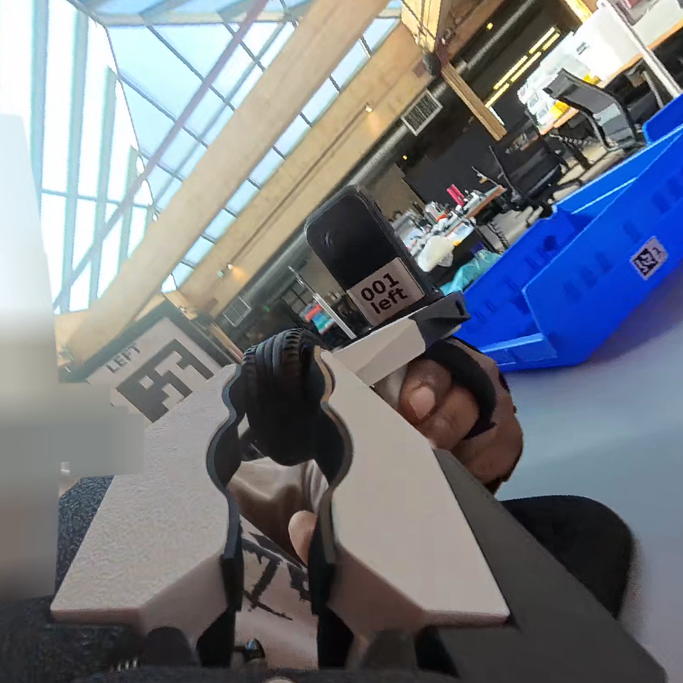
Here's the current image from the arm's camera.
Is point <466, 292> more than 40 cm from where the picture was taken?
yes

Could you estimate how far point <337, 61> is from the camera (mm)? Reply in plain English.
The z-distance from the camera to point <337, 61> is 5131 mm.

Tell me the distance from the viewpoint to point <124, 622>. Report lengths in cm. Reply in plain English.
The estimated depth of point <124, 622> from the camera is 5.3 cm.

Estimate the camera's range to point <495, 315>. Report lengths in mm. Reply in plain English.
From the lens, point <495, 315> is about 693 mm away.

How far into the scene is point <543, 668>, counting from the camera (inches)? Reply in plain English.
In camera coordinates, point <543, 668> has a depth of 2.2 in.

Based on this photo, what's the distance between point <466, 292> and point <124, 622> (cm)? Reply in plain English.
The distance of point <466, 292> from point <124, 622> is about 67.4 cm.

